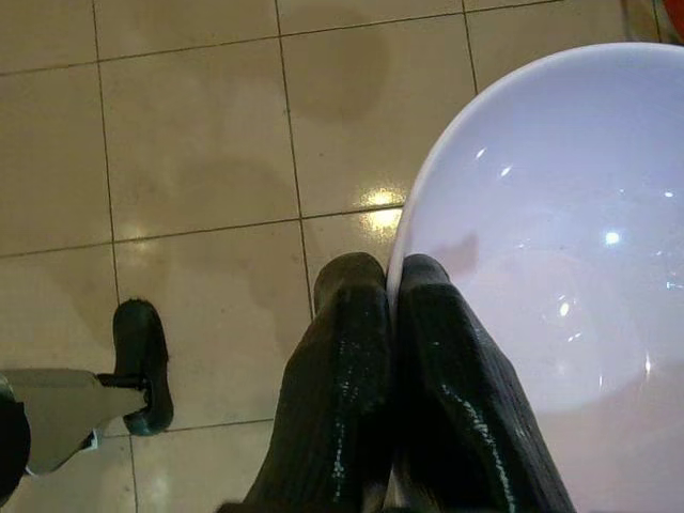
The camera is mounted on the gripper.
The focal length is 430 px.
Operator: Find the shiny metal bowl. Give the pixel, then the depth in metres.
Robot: I can't find the shiny metal bowl in this picture.
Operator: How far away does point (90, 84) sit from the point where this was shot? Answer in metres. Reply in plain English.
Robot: Looking through the camera, point (90, 84) is about 0.710 meters away.
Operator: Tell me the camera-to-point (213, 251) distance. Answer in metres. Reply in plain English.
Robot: In camera coordinates, point (213, 251) has a depth of 0.692 meters.
